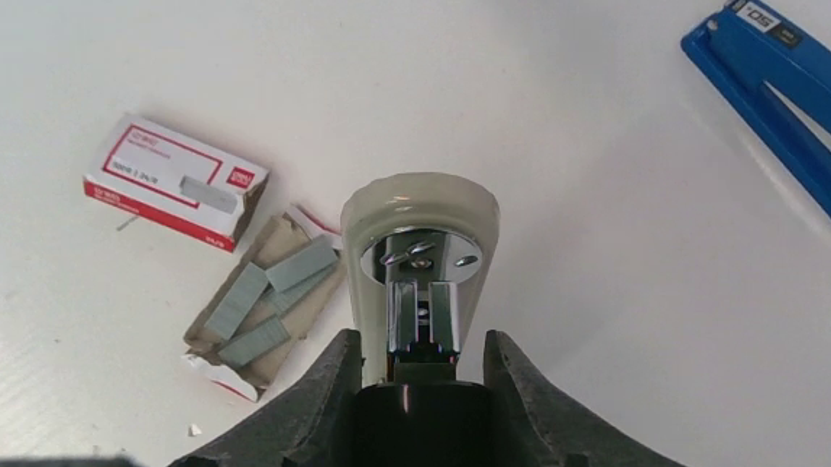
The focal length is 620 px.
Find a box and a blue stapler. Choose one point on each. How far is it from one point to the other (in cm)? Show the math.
Box: at (170, 178), depth ≈ 26.6 cm
Blue stapler: at (779, 77), depth ≈ 32.3 cm
Difference across the image ≈ 30.0 cm
Depth difference = 32.3 - 26.6 = 5.7 cm
Straight-line distance = sqrt(difference across the image^2 + depth difference^2) = sqrt(30.0^2 + 5.7^2) = 30.5 cm
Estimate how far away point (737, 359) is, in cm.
32.0
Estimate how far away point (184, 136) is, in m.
0.278
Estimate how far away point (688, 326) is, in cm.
31.8
